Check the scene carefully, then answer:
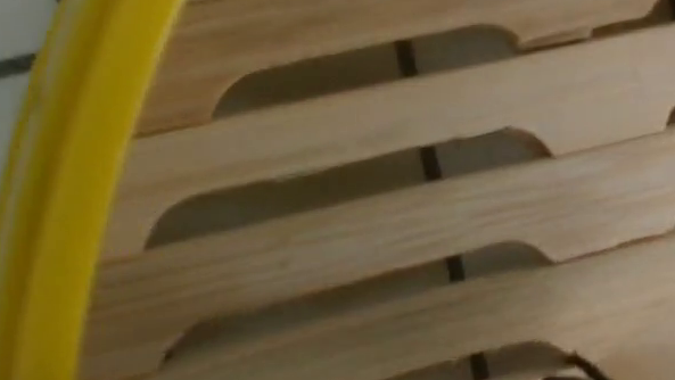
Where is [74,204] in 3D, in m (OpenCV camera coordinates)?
(-0.023, 0.001, 0.088)

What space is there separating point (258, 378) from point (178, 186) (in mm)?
26

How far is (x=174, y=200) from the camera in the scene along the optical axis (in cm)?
12.0

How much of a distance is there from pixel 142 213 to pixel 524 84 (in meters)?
0.054

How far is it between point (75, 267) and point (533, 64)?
0.242 feet

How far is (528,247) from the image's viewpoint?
0.137m

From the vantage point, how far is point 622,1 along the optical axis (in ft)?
0.475

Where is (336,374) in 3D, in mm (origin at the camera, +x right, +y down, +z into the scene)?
(0, 23, 128)

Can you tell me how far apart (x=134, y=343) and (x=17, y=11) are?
0.189 feet

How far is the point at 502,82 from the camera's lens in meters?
0.137

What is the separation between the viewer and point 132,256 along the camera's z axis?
119 millimetres

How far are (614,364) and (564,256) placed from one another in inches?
0.60

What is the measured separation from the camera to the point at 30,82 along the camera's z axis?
146 mm

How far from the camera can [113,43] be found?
0.293 feet

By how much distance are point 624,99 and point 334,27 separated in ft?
0.139

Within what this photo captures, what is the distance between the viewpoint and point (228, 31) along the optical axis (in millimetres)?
124

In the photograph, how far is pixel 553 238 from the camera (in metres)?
0.137

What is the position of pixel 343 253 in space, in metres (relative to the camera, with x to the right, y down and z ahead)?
(0.001, 0.008, 0.128)
